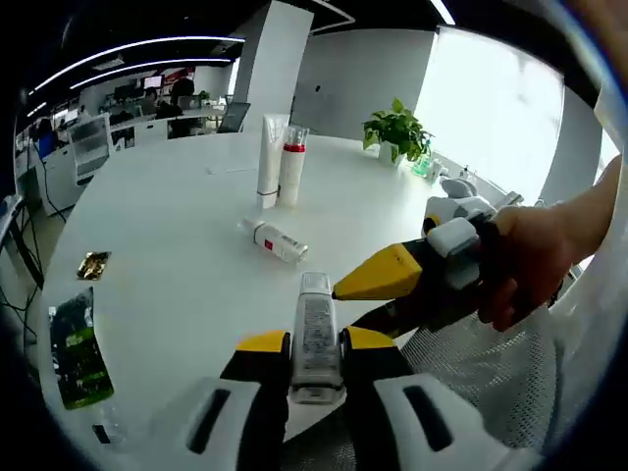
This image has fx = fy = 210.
The white tube at (270, 158) lies at roughly 0.339 metres from the camera.
distance from the white tube at (270, 158) to the round white table at (167, 226) is roughly 0.222 metres
The distance from the camera to the red-banded bottle at (290, 164) comes out to 0.375 metres.
Looking through the camera, the surface at (273, 68) is about 2.061 metres away.
The camera sees the potted plant at (397, 123) at a depth of 0.888 metres.
